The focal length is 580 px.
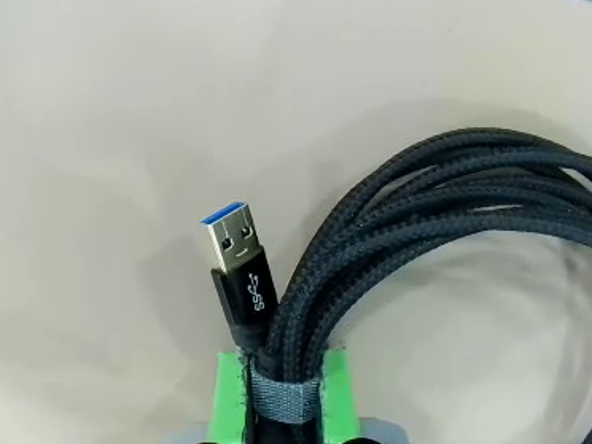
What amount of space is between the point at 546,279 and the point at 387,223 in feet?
0.17

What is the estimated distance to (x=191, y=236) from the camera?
5.79 inches

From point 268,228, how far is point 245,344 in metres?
0.03

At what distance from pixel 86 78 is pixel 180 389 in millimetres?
88

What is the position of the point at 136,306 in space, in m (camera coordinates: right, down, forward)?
(-0.043, 0.022, 0.149)

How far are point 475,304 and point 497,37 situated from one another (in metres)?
0.07

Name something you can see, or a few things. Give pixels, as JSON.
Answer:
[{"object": "black braided cable", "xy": [478, 222]}]

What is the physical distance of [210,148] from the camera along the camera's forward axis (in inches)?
5.67

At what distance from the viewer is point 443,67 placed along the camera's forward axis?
0.14 meters

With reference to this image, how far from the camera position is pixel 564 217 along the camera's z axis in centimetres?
13.5

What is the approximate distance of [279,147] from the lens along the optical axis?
0.14 m

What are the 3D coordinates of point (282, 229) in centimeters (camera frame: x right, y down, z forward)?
(-0.3, 0.2, 14.7)

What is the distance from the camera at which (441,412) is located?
15.5cm

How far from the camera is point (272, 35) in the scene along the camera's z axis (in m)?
0.14

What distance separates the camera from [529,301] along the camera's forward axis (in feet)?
0.50
